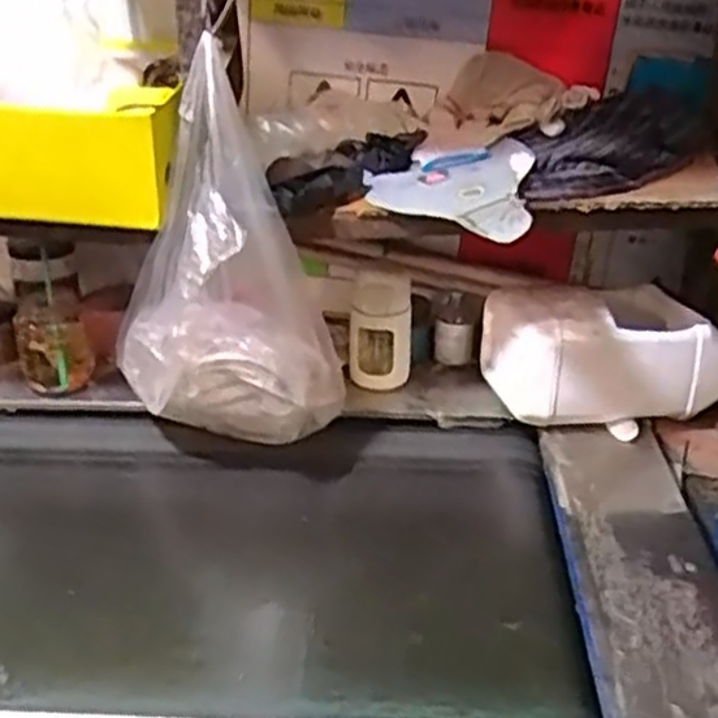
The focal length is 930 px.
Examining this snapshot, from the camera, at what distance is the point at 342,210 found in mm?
955

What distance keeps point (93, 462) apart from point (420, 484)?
1.214 feet

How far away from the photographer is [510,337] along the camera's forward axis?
3.530 ft

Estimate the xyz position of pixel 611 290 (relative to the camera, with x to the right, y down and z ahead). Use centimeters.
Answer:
(33.7, -9.1, 122.8)

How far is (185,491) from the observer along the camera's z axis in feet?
3.345

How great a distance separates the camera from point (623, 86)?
112.2cm

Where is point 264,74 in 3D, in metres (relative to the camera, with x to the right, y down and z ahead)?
(-0.114, -0.343, 1.113)

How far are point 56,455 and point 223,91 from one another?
0.468m

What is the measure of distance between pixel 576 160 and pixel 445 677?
0.539 metres

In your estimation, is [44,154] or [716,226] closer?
[44,154]

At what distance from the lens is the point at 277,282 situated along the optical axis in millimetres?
945

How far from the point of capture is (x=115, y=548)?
0.943 m

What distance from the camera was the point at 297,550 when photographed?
0.921 meters

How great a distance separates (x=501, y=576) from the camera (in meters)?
0.872

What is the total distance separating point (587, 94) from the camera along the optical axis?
101.8cm

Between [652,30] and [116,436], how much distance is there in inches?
31.56

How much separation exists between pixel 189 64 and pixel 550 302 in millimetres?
486

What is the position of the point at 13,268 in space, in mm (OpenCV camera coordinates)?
(-457, -120, 1236)

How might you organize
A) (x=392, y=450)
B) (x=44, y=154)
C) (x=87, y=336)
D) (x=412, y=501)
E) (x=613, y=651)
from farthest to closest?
(x=87, y=336) > (x=392, y=450) > (x=412, y=501) > (x=44, y=154) > (x=613, y=651)

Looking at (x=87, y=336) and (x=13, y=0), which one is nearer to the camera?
(x=13, y=0)

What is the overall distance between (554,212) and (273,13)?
0.419 metres

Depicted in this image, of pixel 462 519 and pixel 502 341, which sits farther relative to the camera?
pixel 502 341

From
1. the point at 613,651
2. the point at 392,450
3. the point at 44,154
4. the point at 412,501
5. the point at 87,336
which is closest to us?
the point at 613,651
